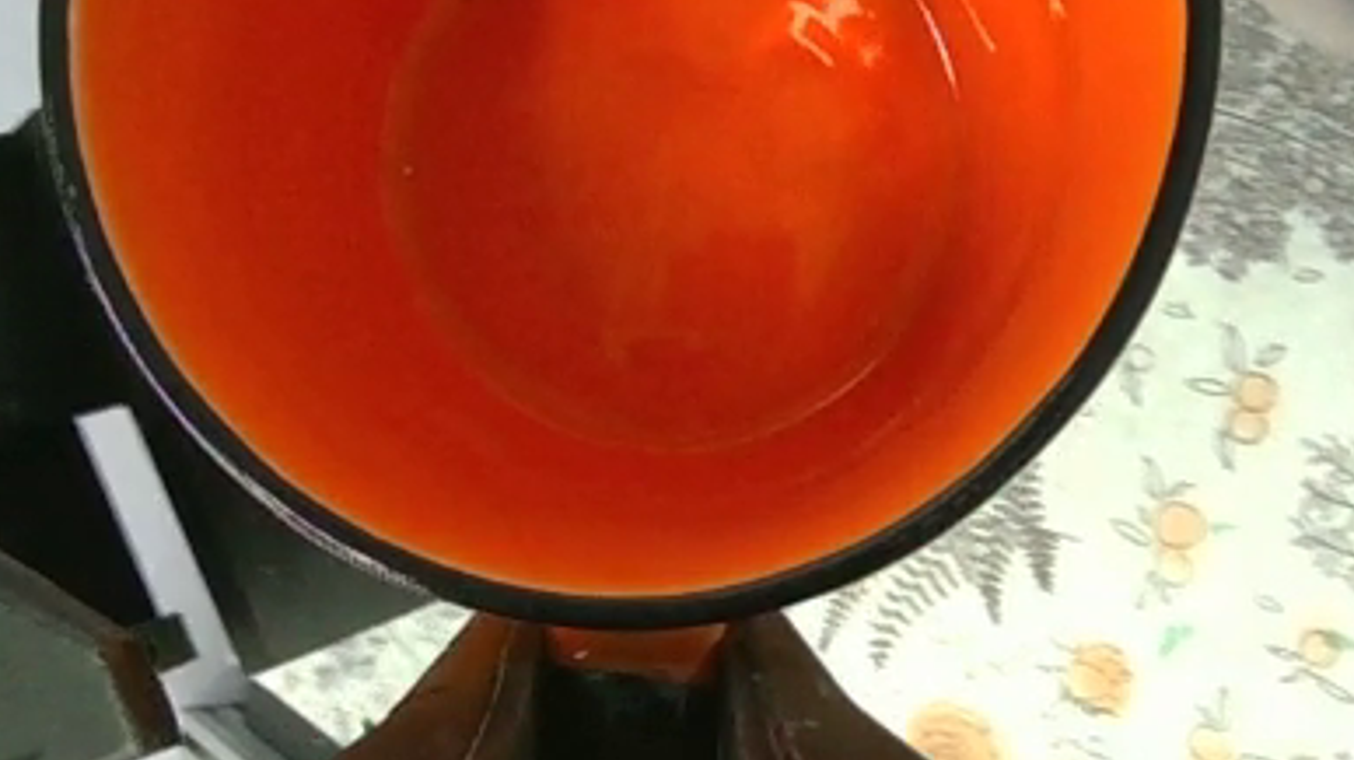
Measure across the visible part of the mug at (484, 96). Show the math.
Real size ≈ 8.5 cm
Endpoints: (50, 96), (1208, 96)
Apparent size = 1208 − 50 = 1158 px
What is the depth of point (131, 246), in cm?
11.7
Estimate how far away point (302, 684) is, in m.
0.721
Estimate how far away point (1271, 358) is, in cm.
34.0
